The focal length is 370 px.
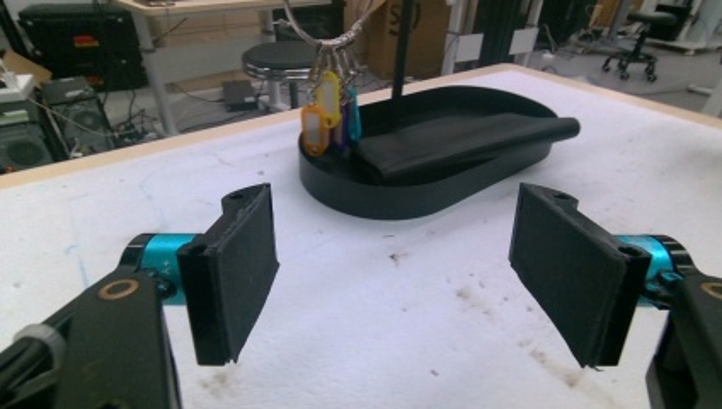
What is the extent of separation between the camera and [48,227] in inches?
10.63

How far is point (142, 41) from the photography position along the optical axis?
4.790 ft

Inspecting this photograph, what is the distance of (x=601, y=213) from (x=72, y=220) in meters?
0.416

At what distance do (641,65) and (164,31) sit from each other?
3567mm

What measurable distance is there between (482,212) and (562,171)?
12.0cm

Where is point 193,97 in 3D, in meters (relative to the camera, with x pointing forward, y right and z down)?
(2.264, -1.033, -0.655)

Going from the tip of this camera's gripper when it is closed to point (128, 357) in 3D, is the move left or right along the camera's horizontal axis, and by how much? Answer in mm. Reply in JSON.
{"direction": "left", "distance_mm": 42}

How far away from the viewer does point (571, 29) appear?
3452 mm

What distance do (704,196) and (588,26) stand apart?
4030mm

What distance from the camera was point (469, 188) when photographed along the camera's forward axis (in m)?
0.307

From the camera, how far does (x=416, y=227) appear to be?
0.919 feet

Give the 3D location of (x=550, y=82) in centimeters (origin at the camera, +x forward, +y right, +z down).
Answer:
(59.9, 30.9, -19.9)

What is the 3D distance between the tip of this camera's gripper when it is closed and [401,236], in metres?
0.159

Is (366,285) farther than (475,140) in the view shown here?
No

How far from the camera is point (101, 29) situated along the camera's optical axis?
210.6 centimetres

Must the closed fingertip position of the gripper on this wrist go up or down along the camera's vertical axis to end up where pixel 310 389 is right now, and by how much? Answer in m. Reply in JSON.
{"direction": "down", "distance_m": 0.081}

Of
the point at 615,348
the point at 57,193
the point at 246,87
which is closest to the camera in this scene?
the point at 615,348

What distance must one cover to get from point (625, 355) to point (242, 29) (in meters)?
1.946

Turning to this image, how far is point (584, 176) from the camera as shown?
1.150 feet

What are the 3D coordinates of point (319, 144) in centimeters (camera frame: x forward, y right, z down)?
(33.6, -3.8, -5.5)

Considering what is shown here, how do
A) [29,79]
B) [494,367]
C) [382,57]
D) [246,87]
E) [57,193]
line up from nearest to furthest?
[494,367]
[57,193]
[29,79]
[246,87]
[382,57]

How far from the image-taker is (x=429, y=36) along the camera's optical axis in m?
2.562

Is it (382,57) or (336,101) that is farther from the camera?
(382,57)

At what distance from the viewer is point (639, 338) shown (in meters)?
0.205

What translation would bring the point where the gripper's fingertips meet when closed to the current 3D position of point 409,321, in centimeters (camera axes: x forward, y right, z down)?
(9.6, 1.8, 5.9)

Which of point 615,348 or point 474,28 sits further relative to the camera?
point 474,28

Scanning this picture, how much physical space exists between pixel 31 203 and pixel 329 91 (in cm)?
25.6
